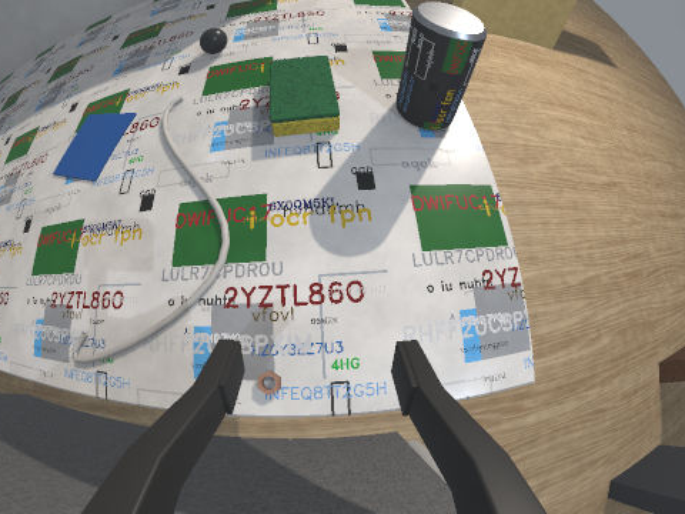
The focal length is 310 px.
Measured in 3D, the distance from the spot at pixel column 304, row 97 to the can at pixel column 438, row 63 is 13 cm.
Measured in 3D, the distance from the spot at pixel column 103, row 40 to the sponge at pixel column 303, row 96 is 56 cm.
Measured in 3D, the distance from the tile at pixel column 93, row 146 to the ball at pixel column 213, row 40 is 21 cm.
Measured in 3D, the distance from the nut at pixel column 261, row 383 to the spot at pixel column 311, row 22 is 48 cm.
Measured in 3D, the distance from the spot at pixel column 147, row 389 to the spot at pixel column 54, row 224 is 24 cm.
